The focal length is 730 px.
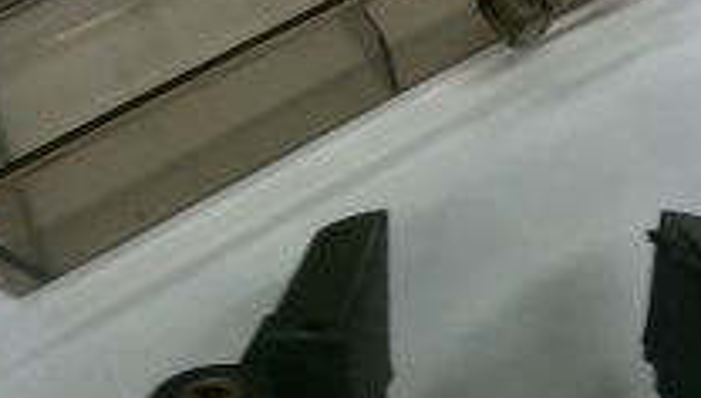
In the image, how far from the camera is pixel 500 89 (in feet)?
0.456

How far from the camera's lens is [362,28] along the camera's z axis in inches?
4.82

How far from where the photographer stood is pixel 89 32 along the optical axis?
0.166 m

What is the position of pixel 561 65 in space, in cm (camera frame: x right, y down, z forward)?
(4.1, -2.6, 13.8)

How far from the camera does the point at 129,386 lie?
12.8cm

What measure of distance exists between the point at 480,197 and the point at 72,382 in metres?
0.077

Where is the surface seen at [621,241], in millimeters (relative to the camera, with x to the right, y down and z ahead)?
(47, 7, 120)

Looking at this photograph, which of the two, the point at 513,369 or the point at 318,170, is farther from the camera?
the point at 318,170

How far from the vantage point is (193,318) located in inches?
5.18

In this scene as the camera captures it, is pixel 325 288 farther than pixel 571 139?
No

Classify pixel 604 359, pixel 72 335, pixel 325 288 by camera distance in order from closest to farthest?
pixel 325 288 → pixel 604 359 → pixel 72 335

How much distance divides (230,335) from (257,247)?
0.016 metres

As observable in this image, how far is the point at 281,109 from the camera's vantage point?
131 millimetres

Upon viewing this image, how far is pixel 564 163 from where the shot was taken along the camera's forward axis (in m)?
0.129

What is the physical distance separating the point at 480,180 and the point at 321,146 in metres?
0.031

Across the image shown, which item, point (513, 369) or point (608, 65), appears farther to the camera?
point (608, 65)

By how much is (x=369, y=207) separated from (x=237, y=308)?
0.029 metres

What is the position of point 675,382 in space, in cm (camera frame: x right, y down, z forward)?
(3.9, 2.2, 8.1)

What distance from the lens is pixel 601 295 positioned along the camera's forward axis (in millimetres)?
117

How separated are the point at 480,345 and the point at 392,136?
0.143 feet

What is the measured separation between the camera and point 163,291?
0.135 metres

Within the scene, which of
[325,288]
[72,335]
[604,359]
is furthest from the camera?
[72,335]

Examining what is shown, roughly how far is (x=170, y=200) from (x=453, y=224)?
5.1cm
